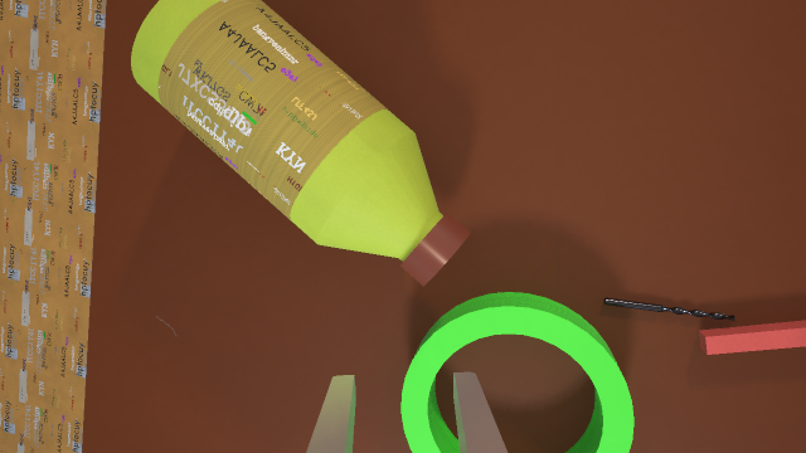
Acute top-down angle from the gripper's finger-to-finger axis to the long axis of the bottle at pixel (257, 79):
41 degrees
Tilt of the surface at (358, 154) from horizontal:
28 degrees
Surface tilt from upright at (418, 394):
90 degrees
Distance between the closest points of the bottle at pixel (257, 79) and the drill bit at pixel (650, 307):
7.1 cm
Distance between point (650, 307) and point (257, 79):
19.2 cm
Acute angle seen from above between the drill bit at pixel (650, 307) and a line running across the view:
5 degrees
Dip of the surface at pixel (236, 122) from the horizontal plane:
13 degrees
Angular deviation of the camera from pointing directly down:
14 degrees
